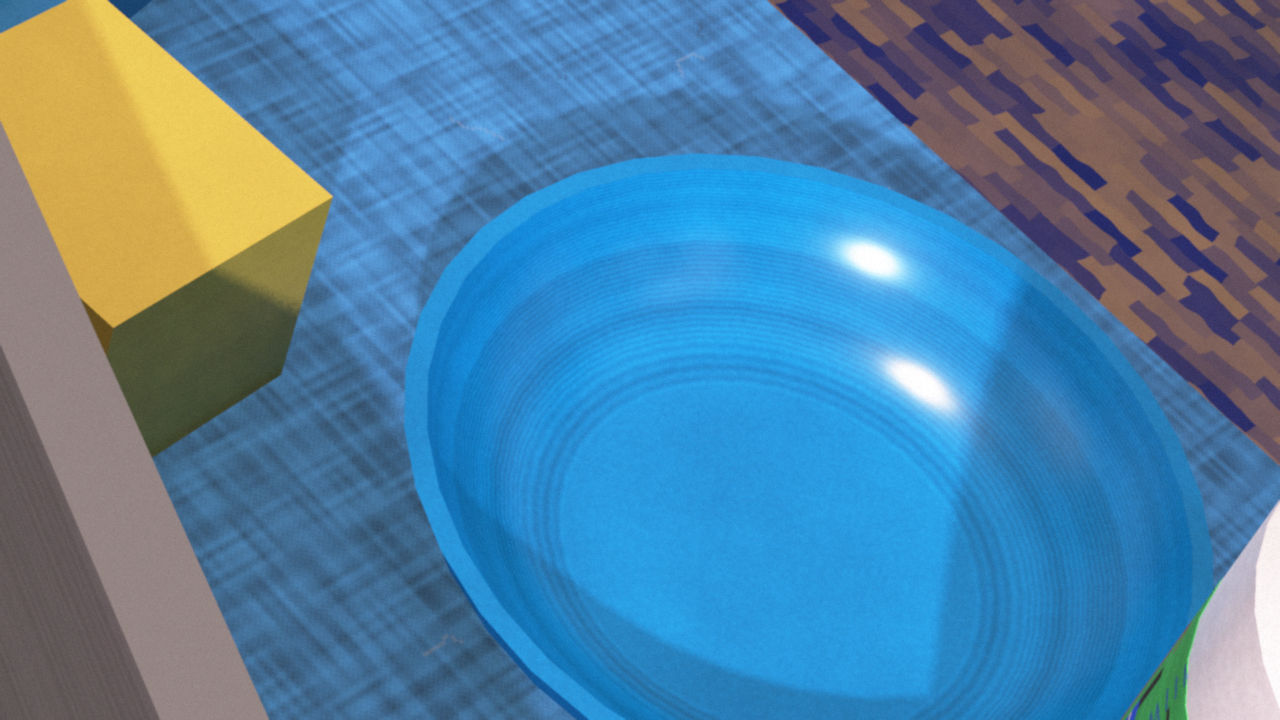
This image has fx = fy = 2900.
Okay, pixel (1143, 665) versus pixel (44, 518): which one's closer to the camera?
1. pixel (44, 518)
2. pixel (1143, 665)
1. pixel (44, 518)
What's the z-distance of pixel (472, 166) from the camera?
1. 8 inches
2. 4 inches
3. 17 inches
3. 17 inches
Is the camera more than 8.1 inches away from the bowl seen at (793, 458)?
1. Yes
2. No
1. Yes
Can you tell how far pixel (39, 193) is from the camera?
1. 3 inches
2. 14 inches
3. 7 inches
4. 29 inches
2. 14 inches
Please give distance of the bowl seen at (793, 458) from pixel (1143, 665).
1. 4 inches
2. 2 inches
2. 2 inches
